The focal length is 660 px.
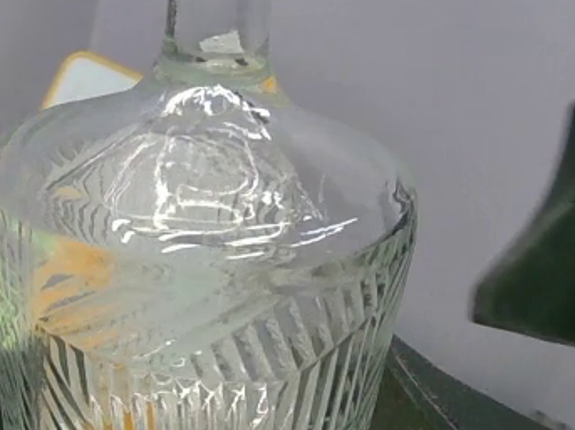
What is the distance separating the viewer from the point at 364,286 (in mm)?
91

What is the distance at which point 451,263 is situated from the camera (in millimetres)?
830

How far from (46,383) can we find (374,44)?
0.711m

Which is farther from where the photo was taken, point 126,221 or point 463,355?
point 463,355

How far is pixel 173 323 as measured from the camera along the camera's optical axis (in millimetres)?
80

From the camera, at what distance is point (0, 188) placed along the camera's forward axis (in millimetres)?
89

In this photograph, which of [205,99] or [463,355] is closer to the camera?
[205,99]

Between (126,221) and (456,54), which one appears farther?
(456,54)

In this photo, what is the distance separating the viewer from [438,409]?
0.094m

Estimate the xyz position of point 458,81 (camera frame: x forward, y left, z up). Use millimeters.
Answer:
(732, -181, 143)

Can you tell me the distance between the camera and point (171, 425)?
0.087 meters

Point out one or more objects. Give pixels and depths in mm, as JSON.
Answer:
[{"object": "ribbed bowl", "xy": [202, 410], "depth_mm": 86}]

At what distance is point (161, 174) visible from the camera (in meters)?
0.085

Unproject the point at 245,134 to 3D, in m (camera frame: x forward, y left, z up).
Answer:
(0.091, 0.006, 0.011)

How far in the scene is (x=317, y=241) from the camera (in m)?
0.085

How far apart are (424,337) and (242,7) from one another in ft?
2.771

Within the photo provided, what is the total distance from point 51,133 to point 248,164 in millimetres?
30

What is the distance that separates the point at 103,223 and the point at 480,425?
0.055m
